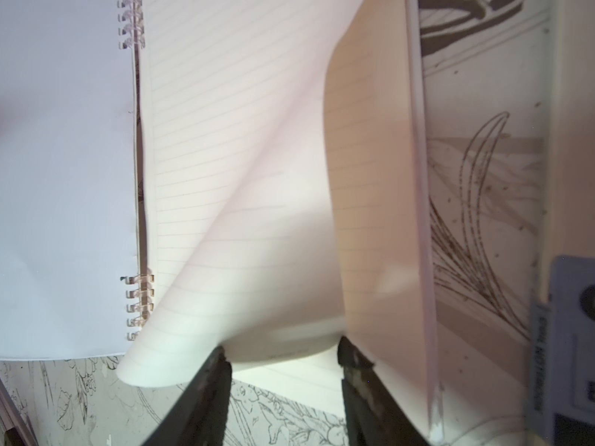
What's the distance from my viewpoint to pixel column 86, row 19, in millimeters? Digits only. 184
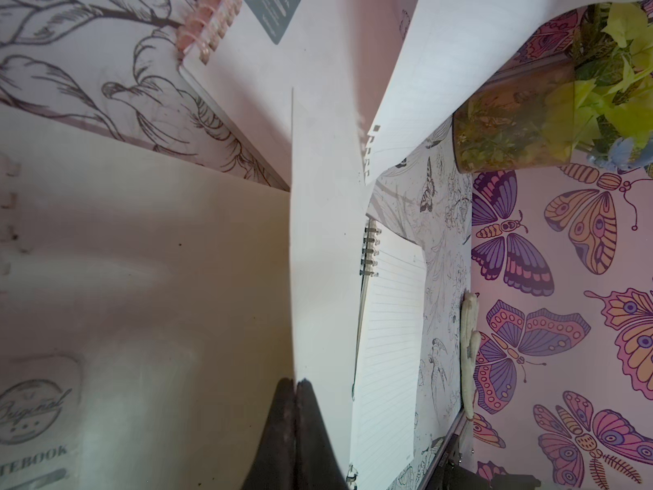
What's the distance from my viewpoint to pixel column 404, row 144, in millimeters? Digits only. 250
